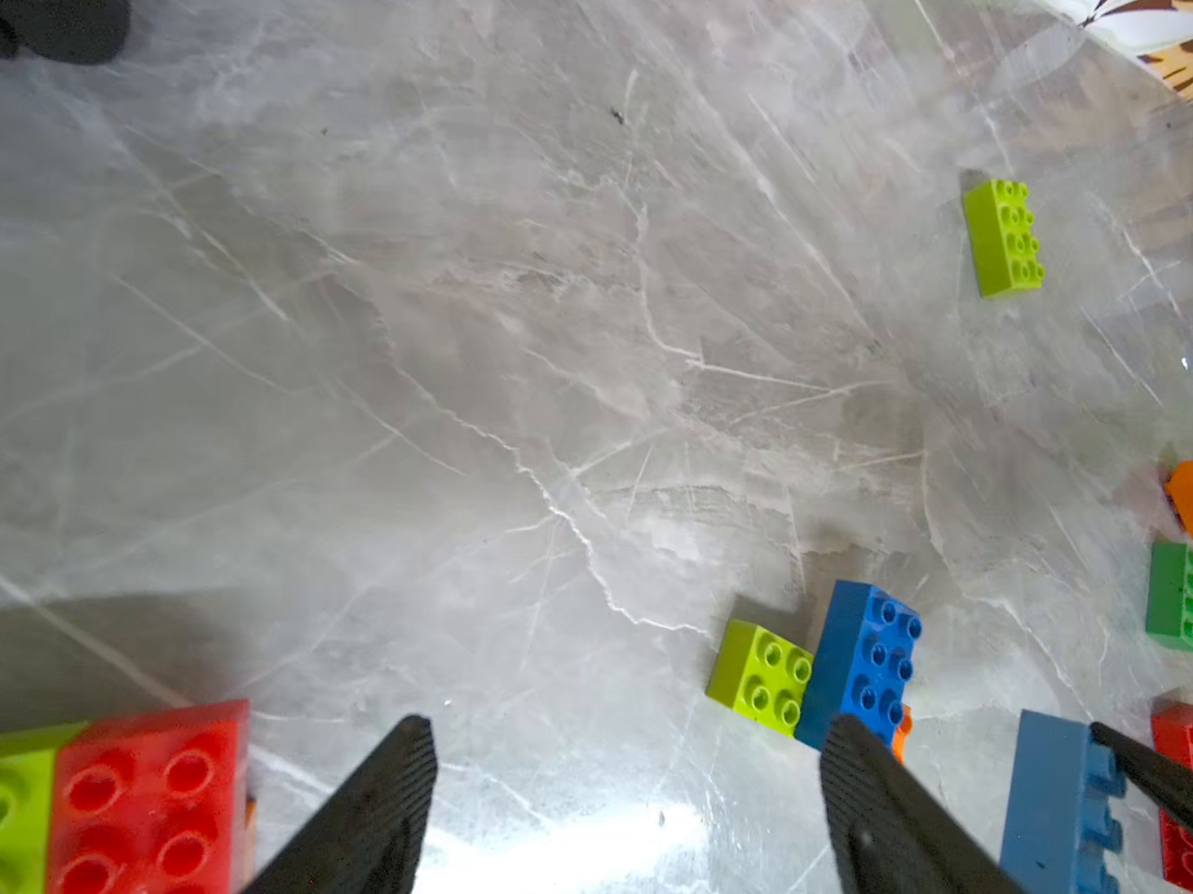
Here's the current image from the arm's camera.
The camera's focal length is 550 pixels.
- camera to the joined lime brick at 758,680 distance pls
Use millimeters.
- around 217 mm
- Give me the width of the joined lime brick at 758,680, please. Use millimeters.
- around 36 mm
